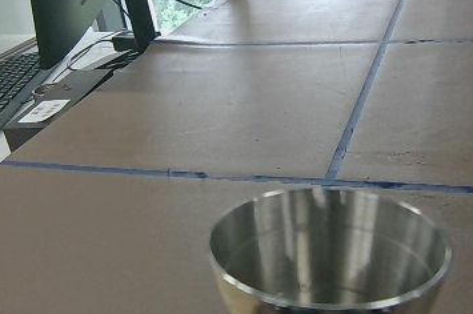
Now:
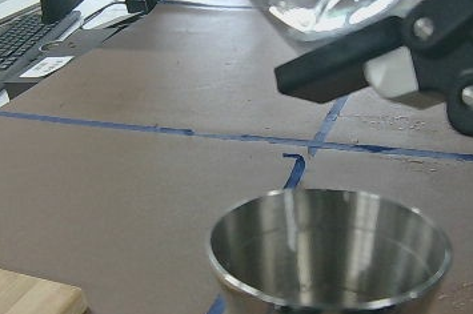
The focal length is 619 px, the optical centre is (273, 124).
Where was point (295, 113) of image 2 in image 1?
[303, 152]
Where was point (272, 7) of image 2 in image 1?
moved
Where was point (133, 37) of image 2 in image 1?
[131, 79]
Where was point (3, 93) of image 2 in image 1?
out of view
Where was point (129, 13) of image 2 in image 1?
[117, 52]
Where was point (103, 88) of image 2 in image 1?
[108, 133]
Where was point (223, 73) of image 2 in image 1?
[226, 113]
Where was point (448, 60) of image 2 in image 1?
moved
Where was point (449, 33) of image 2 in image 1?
moved
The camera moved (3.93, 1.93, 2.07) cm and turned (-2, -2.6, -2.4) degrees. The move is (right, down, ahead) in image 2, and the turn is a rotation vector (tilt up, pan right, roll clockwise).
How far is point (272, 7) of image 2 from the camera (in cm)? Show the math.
Same point in image 1: it moved, so can't triangulate
Depth ≈ 14.8 cm
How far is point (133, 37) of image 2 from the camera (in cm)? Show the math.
Same point in image 1: (131, 79)
Lens distortion: small
With the camera's turn undone = (131, 79) rotated by (2, 2.6, 2.4) degrees = (162, 52)
Shift in x = 162 - 133 = 29 px
Pixels from centre = 162 - 273 = -111 px
Depth = (focal length · move right - pixels from centre · move ahead) / shift = (619 · 3.93 - (-111) · 2.07) / 29 = (2432.67 - (-229.77)) / 29 = 2662.44 / 29 = 91.8 cm
